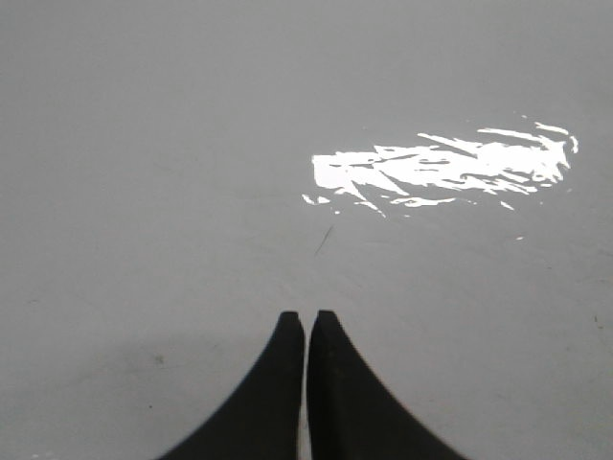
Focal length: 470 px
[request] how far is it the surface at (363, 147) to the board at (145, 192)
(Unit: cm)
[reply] around 10.9 centimeters
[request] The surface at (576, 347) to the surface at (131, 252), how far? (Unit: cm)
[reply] around 19.7 centimeters
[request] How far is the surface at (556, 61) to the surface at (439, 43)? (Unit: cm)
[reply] around 6.4 centimeters
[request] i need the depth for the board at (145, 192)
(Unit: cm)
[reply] around 22.6 centimeters
